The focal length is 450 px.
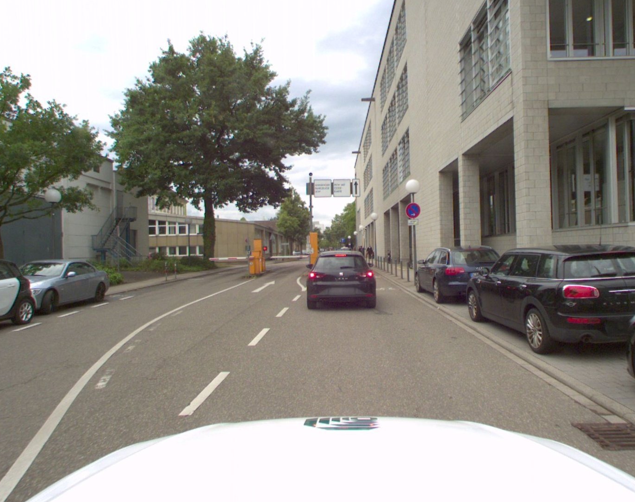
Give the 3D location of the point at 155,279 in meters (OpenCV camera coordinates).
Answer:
(-9.16, 1.58, 25.97)

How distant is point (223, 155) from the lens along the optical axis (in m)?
34.7

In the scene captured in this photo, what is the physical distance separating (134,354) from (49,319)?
5.87m

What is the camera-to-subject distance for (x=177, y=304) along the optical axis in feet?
43.2

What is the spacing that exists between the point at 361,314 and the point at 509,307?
12.7 feet

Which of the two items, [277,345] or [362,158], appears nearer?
[277,345]

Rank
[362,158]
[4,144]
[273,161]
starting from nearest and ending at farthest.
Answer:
[4,144], [273,161], [362,158]

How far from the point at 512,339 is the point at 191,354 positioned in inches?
197

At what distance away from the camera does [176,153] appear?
107 ft

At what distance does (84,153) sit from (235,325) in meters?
12.7

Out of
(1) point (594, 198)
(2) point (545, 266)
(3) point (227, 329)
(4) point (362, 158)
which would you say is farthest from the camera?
(4) point (362, 158)

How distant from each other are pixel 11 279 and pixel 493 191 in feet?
64.7

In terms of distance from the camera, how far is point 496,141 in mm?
14526

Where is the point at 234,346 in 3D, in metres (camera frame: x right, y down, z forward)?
(-1.30, 1.49, 7.25)

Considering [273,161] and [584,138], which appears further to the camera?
[273,161]

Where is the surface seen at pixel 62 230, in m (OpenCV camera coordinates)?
(-16.23, -1.29, 29.36)

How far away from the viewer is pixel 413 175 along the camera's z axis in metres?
26.8

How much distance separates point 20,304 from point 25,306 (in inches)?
4.0

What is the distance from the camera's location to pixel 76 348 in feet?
24.6

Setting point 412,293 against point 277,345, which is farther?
point 412,293

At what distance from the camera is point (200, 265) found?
3547 cm

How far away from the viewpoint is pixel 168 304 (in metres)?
13.5

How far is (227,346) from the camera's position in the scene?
7202mm
